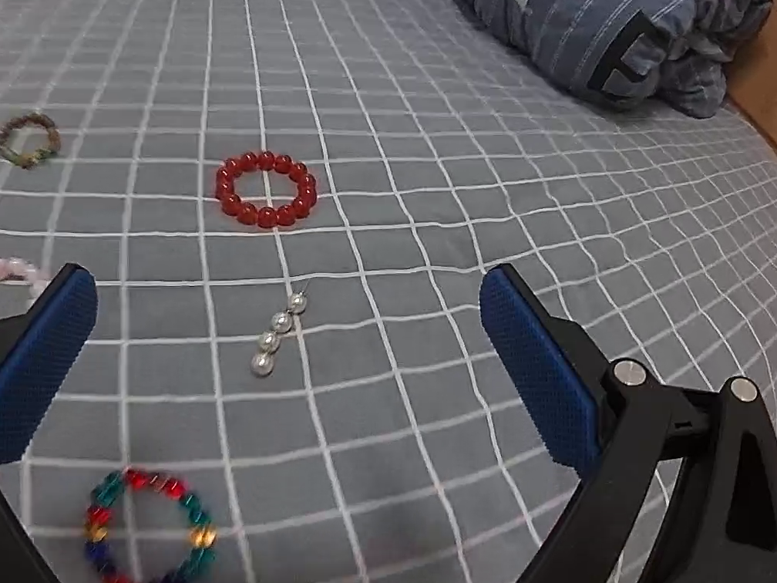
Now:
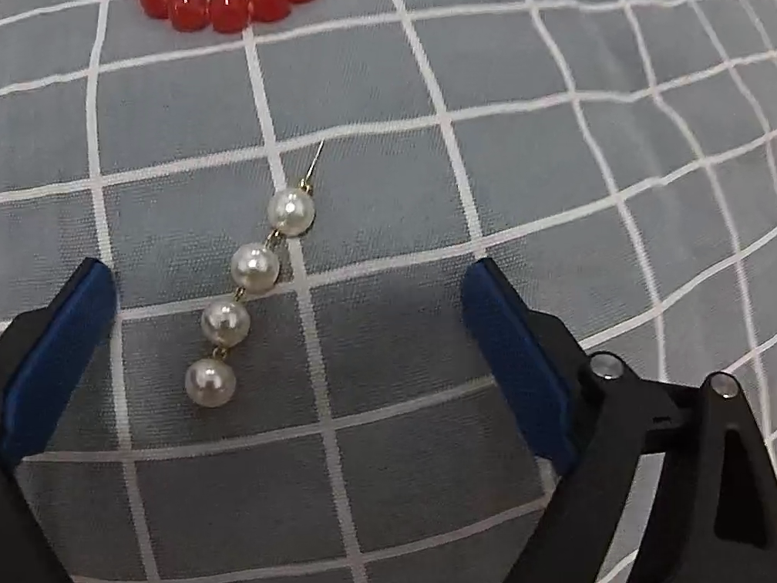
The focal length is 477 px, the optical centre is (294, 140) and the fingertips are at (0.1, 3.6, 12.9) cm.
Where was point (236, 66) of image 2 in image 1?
[271, 243]
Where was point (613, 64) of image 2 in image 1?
[456, 254]
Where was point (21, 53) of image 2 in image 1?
[155, 216]
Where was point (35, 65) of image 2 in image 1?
[166, 224]
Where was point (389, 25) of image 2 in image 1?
[341, 232]
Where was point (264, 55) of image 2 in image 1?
[283, 240]
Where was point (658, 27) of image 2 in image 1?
[490, 233]
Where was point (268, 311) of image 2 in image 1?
[285, 341]
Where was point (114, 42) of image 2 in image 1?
[209, 221]
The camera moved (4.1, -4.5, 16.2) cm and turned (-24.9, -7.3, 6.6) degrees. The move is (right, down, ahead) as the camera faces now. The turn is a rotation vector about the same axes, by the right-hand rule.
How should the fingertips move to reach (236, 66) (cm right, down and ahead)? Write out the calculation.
Same point in image 1: (271, 243)
Lens distortion: small
Corrected for the turn = (271, 243) rotated by (24.9, 7.3, -6.6) degrees = (333, 31)
Parallax in x = 333 - 236 = 97 px
Pixels from centre = 333 - 294 = 39 px
Depth = (focal length * move right - pixels from centre * move ahead) / parallax = (477 * 4.1 - 39 * 16.2) / 97 = (1955.7 - 631.8) / 97 = 1323.9 / 97 = 13.6 cm
Right of the camera = (x - centre x) * depth / focal length = (236 - 294) * 13.6 / 477 = -1.7 cm
Down from the camera = (y - centre y) * depth / focal length = (66 - 140) * 13.6 / 477 = -2.1 cm
Offset = (right, down, depth) - fingertips = (-1.7, -2.1, 13.6) - (0.1, 3.6, 12.9) = (-1.8, -5.7, 0.7) cm
If I closed now, would that point be between the fingertips? no
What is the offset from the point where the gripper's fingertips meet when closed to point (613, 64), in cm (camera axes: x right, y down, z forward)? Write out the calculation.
Same point in image 1: (456, 254)
Lens distortion: too large to triangulate
Depth by eye ≈ 14.0 cm
Right of the camera ≈ 11.3 cm
Down from the camera ≈ -2.7 cm
Offset = (right, down, depth) - fingertips = (11.3, -2.7, 14.0) - (0.1, 3.6, 12.9) = (11.2, -6.3, 1.1) cm
If I closed now, would that point be between the fingertips? no
